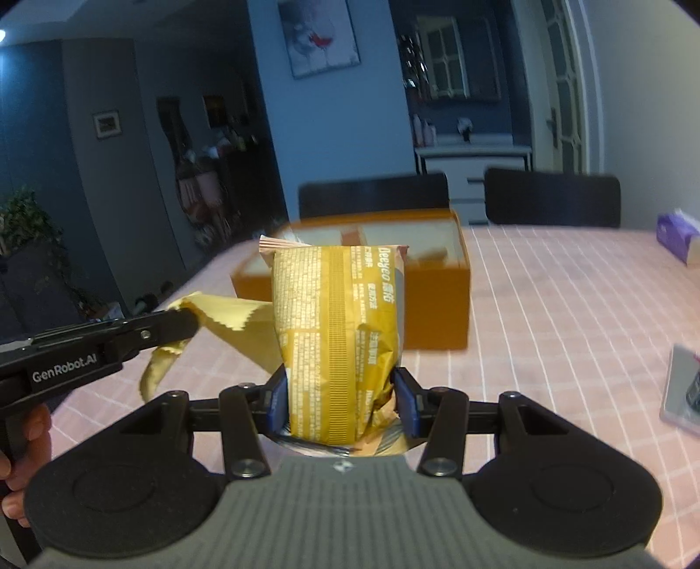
Question: Check whether the point at (533, 358) lies at a greater depth than the point at (318, 177). Write 1 for yes and 0 for no.
Answer: 0

Question: Can you tell if the point at (547, 123) is closer to the camera than the point at (432, 230)? Write 1 for yes and 0 for no.
Answer: 0

Question: Find the distance between the point at (547, 123) and the point at (516, 238). Reply in plain English.
Answer: Best guess: 1531 millimeters.

Question: camera-to-point at (87, 192) minus camera-to-point at (498, 303)? Reply in plain English.
Answer: The gap is 1246 millimeters.

Question: I'd like the distance from the camera to the point at (516, 238). Reply in plain English.
Answer: Around 666 millimeters.

Question: In the actual world, the point at (498, 303) is how far from the point at (533, 358)? Reply in plain English.
Answer: I get 134 millimeters.

Question: How far would I have to move to get from the point at (432, 230) to the point at (318, 177) in a straight line? Reply in plain English.
Answer: approx 1758 millimeters

